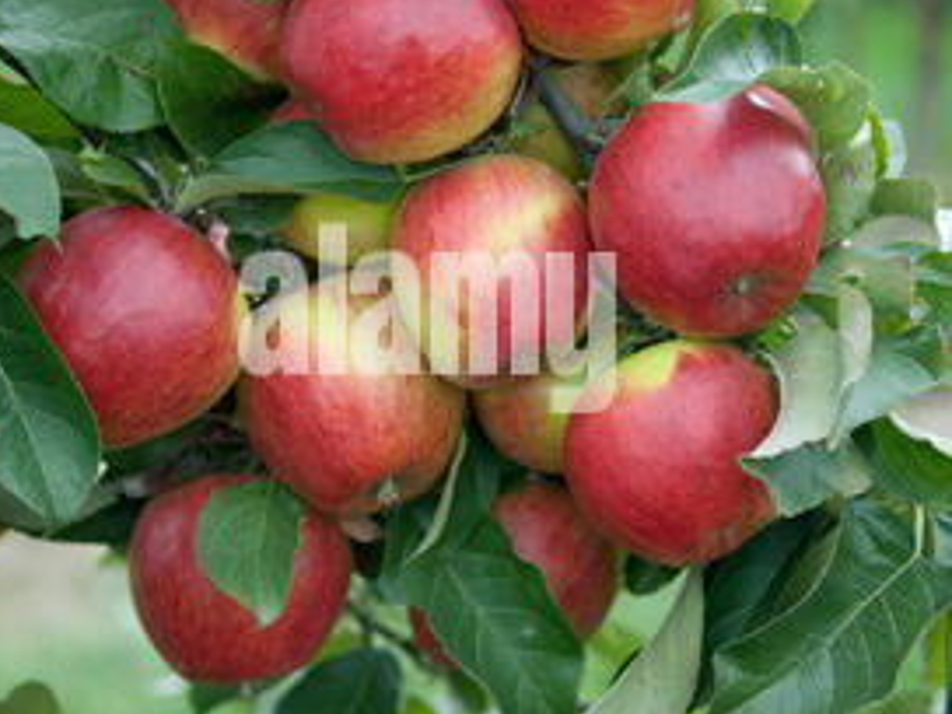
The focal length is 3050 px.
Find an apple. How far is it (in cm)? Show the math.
Position in the image: (712, 211)
Endpoints: (680, 334), (750, 89)
Span in the image = √((750 − 680)² + (334 − 89)²) = 255 px
Real span ≈ 7.7 cm
Distance = focal length × real span / span in the image = 3050 × 7.7 / 255 = 92.1 cm
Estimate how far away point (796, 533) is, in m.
0.995
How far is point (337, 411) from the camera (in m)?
0.973
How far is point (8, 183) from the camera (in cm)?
88.8
